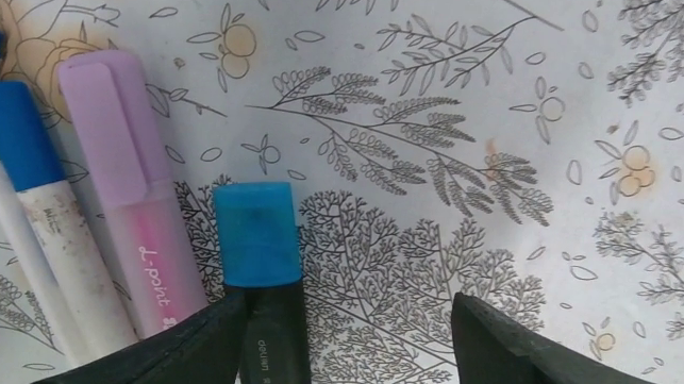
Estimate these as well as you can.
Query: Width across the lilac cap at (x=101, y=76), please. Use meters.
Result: 0.022
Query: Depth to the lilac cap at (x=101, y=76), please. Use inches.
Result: 5.2
